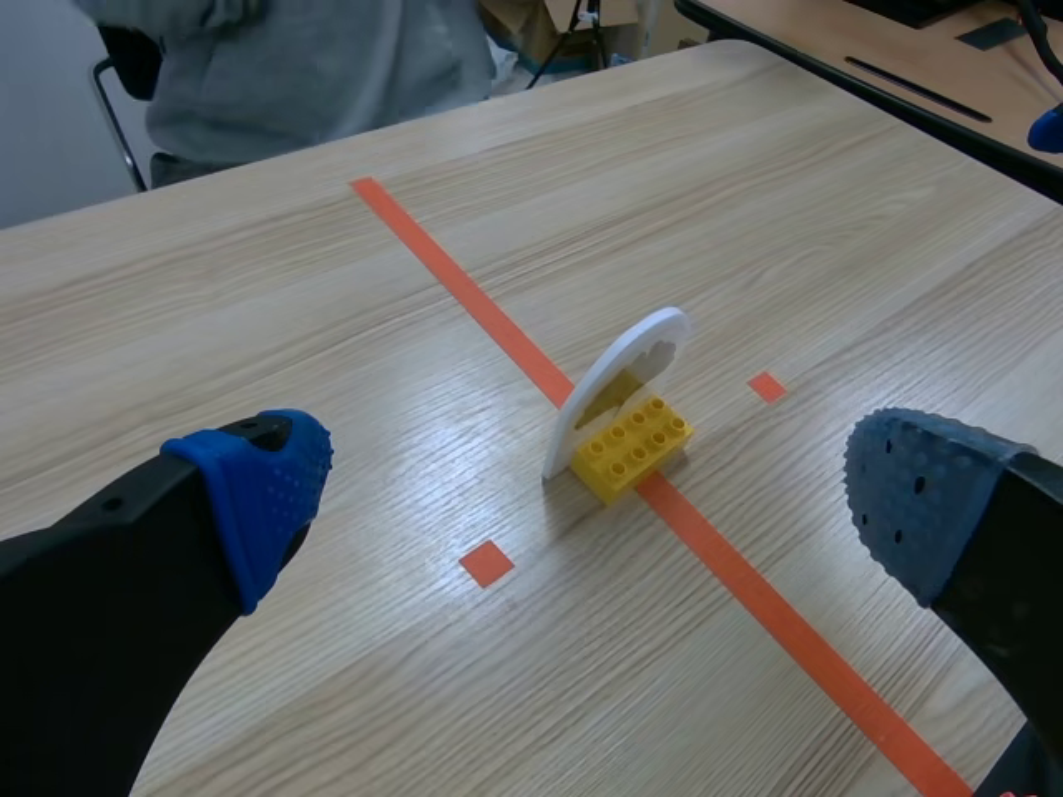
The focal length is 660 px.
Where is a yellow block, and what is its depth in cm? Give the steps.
Pixel: (636, 444)
Endpoints: (586, 483), (673, 412)
Size in pixels = sqrt((673 - 586)**2 + (483 - 412)**2) = 112 px
Physical size ~ 6.4 cm
Depth = focal length * physical size / size in pixels = 660 * 6.4 / 112 = 37.7 cm
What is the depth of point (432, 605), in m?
0.31
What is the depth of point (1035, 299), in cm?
49.1
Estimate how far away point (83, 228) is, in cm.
43.7
